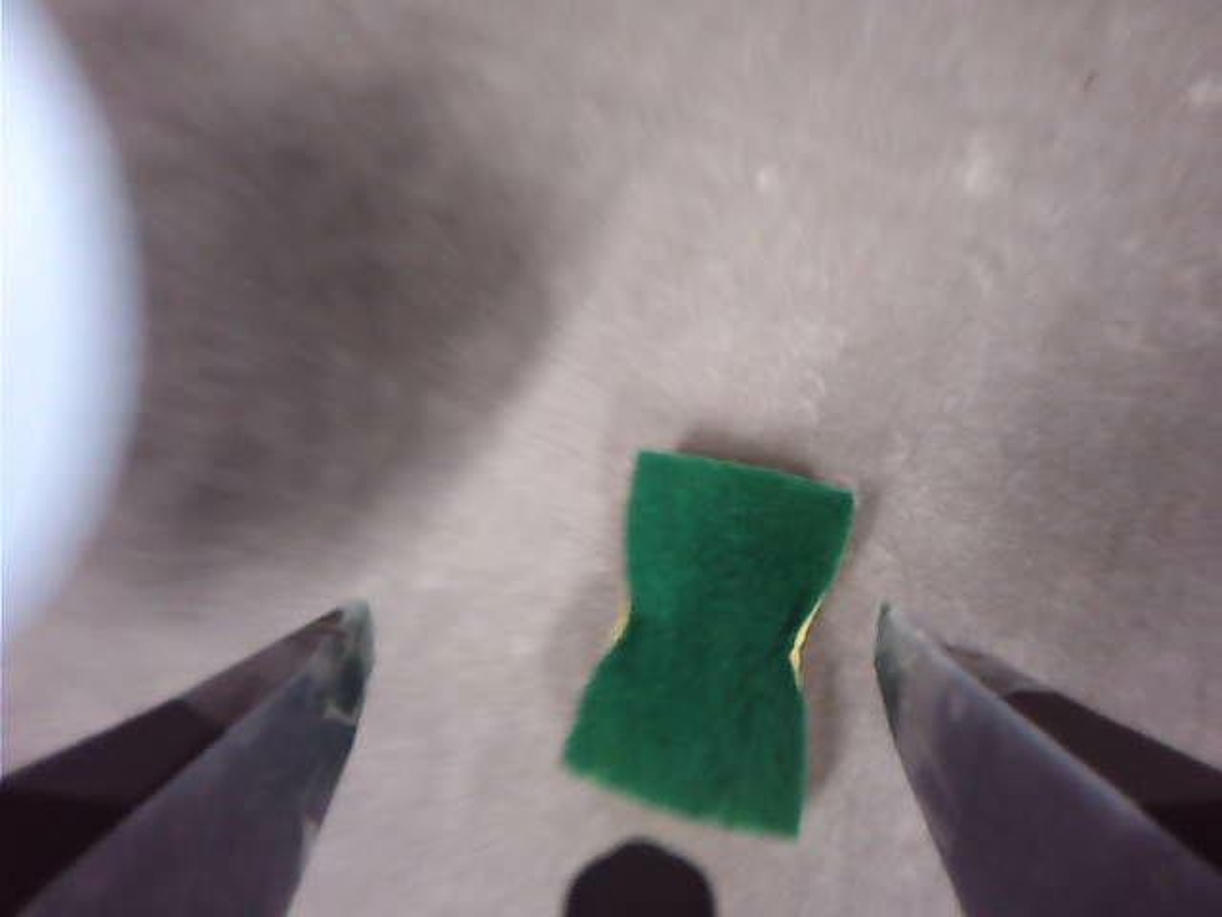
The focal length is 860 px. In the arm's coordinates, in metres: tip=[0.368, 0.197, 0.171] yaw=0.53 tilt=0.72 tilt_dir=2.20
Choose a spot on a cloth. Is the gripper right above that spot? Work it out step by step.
Cloth: pixel (716, 637)
Spot straight below the gripper: (657, 689)
Error right in the image ~ 0.018 m
Error up in the image ~ 0.014 m
Image right, in the arm's axes = (cos(yaw), sin(yaw)) = (cos(0.53), sin(0.53)) = (0.863, 0.506)
Image up, in the arm's axes = (-sin(yaw), cos(yaw)) = (-0.506, 0.863)
Move = error right * image right + error up * image up = 0.018 * (0.863, 0.506) + 0.014 * (-0.506, 0.863) = (0.008, 0.021) m
New position = tip + move = (0.368, 0.197) + (0.008, 0.021) = (0.376, 0.218) m
Distance to move = sqrt(0.008**2 + 0.021**2) = 0.022 m
Lined up (within 0.02 m)? 0.022 >= 0.02, so no
